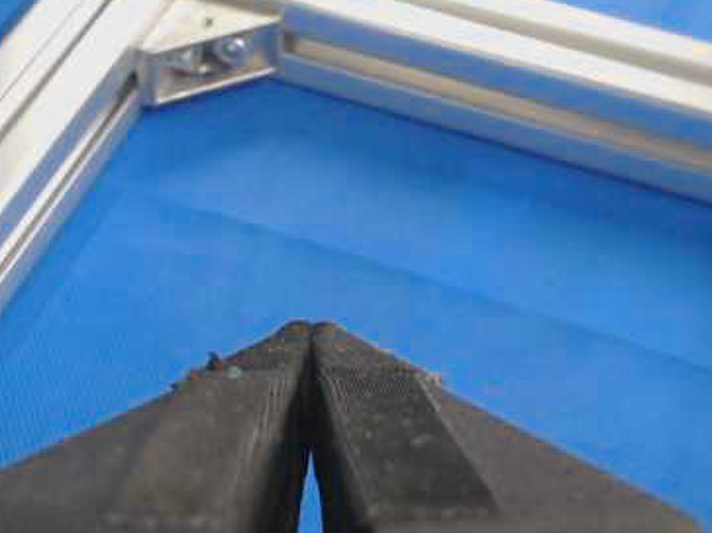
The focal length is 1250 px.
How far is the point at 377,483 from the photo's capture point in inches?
3.52

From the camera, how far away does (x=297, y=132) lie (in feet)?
1.08

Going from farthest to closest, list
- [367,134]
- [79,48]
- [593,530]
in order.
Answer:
[367,134]
[79,48]
[593,530]

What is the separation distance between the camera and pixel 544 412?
0.28m

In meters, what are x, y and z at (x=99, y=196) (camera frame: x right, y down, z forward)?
(-0.063, -0.017, 0.307)

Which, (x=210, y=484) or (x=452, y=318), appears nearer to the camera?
(x=210, y=484)

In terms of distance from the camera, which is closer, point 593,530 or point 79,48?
point 593,530

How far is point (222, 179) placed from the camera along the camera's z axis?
1.032ft

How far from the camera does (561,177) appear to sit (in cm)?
32.6

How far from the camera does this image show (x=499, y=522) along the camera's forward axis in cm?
7.9

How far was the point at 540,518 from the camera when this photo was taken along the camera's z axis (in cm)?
8.0

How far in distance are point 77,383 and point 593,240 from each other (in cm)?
13.1

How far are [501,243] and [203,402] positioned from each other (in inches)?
8.05

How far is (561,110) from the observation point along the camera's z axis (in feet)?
1.06

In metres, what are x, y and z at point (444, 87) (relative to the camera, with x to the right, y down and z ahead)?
(0.023, -0.046, 0.326)

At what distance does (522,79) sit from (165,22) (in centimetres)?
9.2

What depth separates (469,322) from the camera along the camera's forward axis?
29.2 centimetres

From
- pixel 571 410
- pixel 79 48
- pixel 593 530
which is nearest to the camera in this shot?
pixel 593 530

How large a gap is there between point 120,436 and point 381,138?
236 millimetres

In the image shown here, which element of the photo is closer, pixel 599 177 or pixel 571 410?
pixel 571 410

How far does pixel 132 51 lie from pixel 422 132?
3.09 inches

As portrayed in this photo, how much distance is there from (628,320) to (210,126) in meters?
0.12

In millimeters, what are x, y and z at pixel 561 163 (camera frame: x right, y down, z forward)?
(54, -27, 330)
